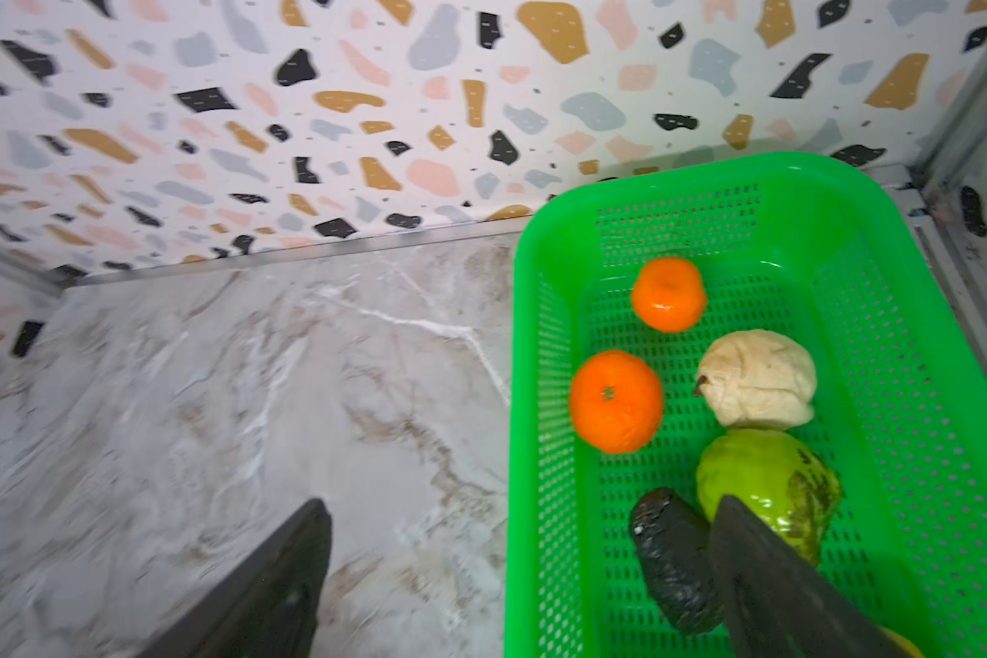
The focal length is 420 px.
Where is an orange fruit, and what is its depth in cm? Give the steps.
Position in the image: (617, 387)
Opposite edges: (569, 401), (663, 401)
Size in pixels = 663 - 569 = 94 px
True size ≈ 6.9 cm
Depth = focal length · true size / size in pixels = 420 · 6.9 / 94 = 30.8 cm
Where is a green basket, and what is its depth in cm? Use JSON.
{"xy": [950, 555], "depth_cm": 23.6}
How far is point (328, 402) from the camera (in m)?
0.443
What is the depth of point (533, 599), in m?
0.237
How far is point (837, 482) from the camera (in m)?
0.249
